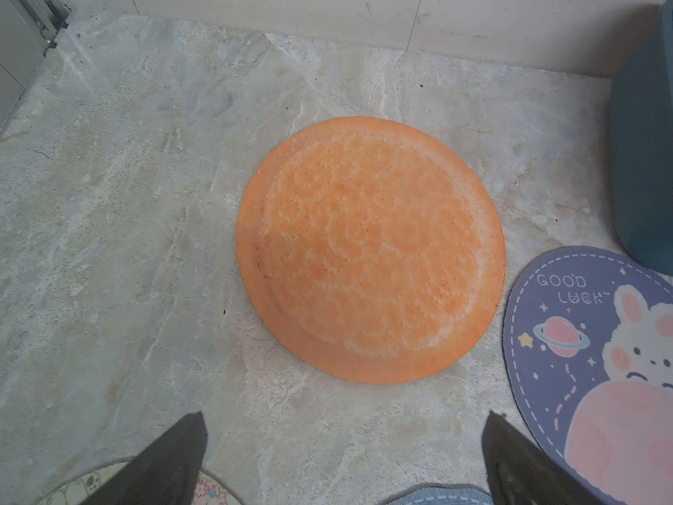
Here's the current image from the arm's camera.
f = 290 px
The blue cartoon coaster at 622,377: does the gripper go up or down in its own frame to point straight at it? down
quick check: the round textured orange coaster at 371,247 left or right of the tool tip right
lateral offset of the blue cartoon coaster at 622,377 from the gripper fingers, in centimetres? 19.8cm right
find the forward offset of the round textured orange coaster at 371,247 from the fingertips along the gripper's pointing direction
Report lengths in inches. 5.5in
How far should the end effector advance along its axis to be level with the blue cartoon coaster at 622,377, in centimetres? 8.6cm
